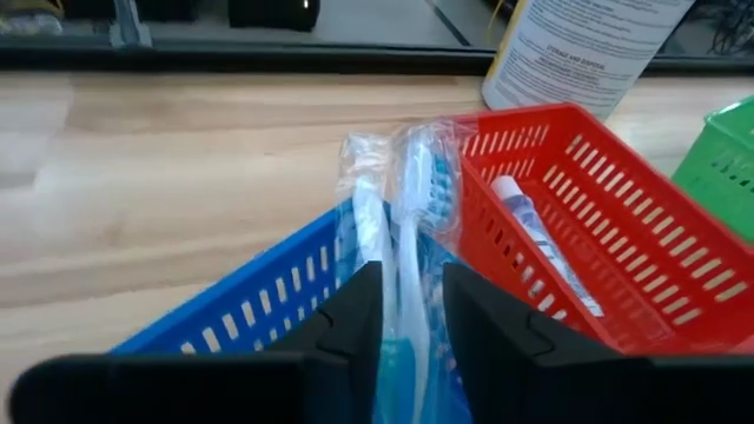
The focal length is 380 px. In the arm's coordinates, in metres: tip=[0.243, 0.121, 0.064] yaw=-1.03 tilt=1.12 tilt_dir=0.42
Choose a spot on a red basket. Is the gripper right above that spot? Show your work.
Red basket: at (661, 264)
Spot straight below the gripper: (415, 282)
Gap right in the image ≈ 0.154 m
Gap up in the image ≈ 0.059 m
Image right, in the arm's axes = (cos(yaw), sin(yaw)) = (cos(-1.03), sin(-1.03)) = (0.515, -0.857)
Image up, in the arm's axes = (-sin(yaw), cos(yaw)) = (0.857, 0.515)
Move = gap right × image right + gap up × image up = 0.154 × (0.515, -0.857) + 0.059 × (0.857, 0.515) = (0.130, -0.102) m
Target = tip + move = (0.243, 0.121) + (0.130, -0.102) = (0.373, 0.019) m
Distance to move = √(0.130² + (-0.102)²) = 0.165 m
Lined up (within 0.02 m)? 0.165 ≥ 0.02, so no
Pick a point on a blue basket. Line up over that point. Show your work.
Blue basket: at (242, 313)
Spot straight below the gripper: (415, 282)
Gap right in the image ≈ -0.049 m
Gap up in the image ≈ 0.000 m
Image right, in the arm's axes = (cos(yaw), sin(yaw)) = (cos(-1.03), sin(-1.03)) = (0.515, -0.857)
Image up, in the arm's axes = (-sin(yaw), cos(yaw)) = (0.857, 0.515)
Move = gap right × image right + gap up × image up = -0.049 × (0.515, -0.857) + 0.000 × (0.857, 0.515) = (-0.025, 0.042) m
Target = tip + move = (0.243, 0.121) + (-0.025, 0.042) = (0.218, 0.163) m
Distance to move = √((-0.025)² + 0.042²) = 0.049 m
Lined up before moving (within 0.02 m)? 0.049 ≥ 0.02, so no
